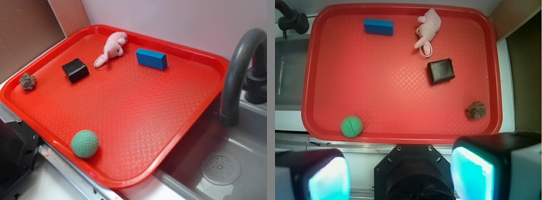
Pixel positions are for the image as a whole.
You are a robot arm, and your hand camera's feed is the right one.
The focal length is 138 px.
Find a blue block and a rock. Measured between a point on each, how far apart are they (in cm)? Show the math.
Blue block: pixel (379, 26), depth ≈ 27.8 cm
Rock: pixel (476, 110), depth ≈ 26.8 cm
Gap in the image plane ≈ 26.0 cm
Depth gap = 27.8 − 26.8 = 1.0 cm
Distance = √(gap in the image plane² + depth gap²) = √(26.0² + 1.0²) = 26.0 cm
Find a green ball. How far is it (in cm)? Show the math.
Position in the image: (352, 125)
Edges: (341, 126), (362, 126)
Size in the image = 362 − 341 = 21 px
Physical size ≈ 3.9 cm
Distance from the camera = focal length × physical size / size in the image = 138 × 3.9 / 21 = 25.6 cm
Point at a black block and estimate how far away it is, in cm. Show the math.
Position in the image: (441, 71)
Edges: (429, 74), (452, 68)
Size in the image = √((452 − 429)² + (74 − 68)²) = 24 px
Physical size ≈ 4.9 cm
Distance from the camera = focal length × physical size / size in the image = 138 × 4.9 / 24 = 28.2 cm
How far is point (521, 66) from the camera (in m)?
0.28
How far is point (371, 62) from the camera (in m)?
0.29
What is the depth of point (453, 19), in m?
0.31
